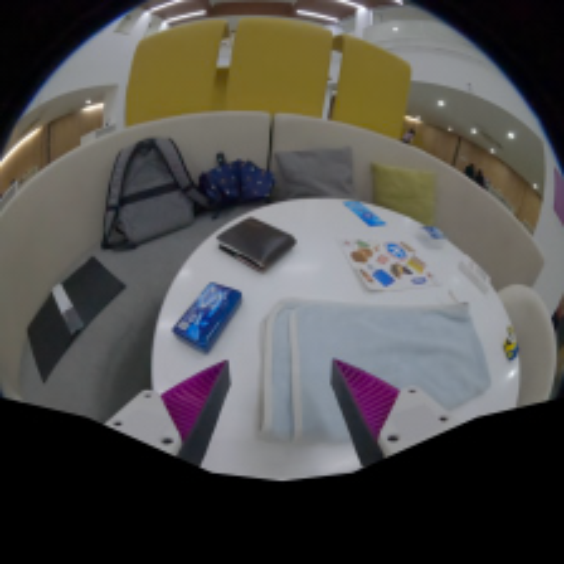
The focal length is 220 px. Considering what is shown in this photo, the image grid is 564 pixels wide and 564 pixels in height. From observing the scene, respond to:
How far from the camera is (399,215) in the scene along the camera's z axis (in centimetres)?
60.1

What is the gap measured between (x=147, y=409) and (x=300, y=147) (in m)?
1.24

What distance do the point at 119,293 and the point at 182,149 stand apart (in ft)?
2.35

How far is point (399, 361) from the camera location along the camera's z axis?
255 millimetres

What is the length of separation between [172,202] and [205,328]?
0.74 metres

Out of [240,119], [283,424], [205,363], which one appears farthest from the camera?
[240,119]

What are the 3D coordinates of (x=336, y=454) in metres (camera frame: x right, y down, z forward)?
(0.058, 0.186, 0.175)

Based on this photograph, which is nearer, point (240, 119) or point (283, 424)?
point (283, 424)

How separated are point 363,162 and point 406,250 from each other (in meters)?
0.86

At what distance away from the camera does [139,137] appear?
657 mm

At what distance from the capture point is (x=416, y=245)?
0.49 metres

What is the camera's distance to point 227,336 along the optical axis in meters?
0.27

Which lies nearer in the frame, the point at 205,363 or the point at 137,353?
the point at 205,363

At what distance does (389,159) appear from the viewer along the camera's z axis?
3.327ft

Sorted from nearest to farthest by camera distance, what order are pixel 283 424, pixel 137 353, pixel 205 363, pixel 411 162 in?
pixel 283 424 → pixel 205 363 → pixel 137 353 → pixel 411 162

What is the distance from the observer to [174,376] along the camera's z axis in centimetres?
21.8

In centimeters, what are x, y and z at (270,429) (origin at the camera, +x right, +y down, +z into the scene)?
(-1.2, 15.5, 19.2)

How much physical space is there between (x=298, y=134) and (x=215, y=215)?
0.62 m

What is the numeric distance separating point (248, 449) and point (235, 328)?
0.15 m

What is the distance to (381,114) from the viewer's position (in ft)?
3.31

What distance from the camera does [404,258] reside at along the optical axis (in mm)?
436

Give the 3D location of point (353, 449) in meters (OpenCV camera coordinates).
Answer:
(0.079, 0.185, 0.178)

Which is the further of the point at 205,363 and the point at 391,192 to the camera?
the point at 391,192
